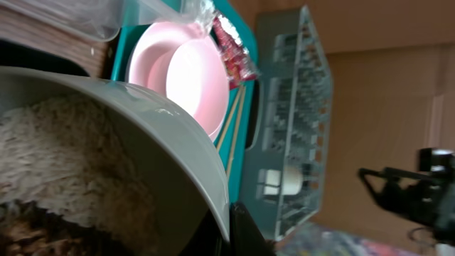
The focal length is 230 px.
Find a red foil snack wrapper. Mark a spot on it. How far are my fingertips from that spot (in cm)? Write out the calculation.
Where the fingertips would meet: pixel (225, 210), depth: about 9.5 cm
Red foil snack wrapper: pixel (240, 67), depth: about 39.9 cm
Forward = object depth - fingertip depth = 39.9 - 9.5 = 30.4 cm
Right of the fingertips: about 2.2 cm
Down from the fingertips: about -13.9 cm
Total distance = sqrt(forward^2 + right^2 + down^2) = sqrt(30.4^2 + 2.2^2 + (-13.9)^2) = 33.5 cm
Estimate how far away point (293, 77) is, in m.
0.464
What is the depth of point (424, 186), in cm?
34.1
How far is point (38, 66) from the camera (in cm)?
15.9
